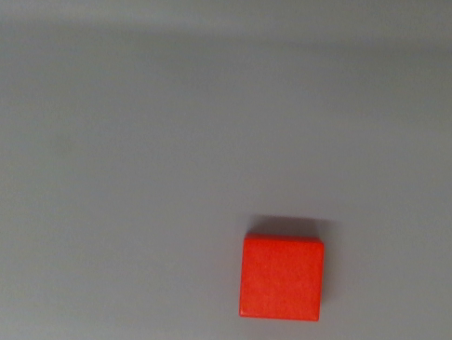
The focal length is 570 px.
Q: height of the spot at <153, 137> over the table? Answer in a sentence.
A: Its height is 0.0cm.
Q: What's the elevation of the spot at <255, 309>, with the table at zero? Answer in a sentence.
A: It's 2.1cm up.
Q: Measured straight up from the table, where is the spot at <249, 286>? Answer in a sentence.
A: Its height is 2.0cm.
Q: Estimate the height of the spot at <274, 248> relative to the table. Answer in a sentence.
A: Its height is 1.9cm.
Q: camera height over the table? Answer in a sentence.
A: It's 32.6cm up.
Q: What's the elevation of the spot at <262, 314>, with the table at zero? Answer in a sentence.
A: It's 2.2cm up.
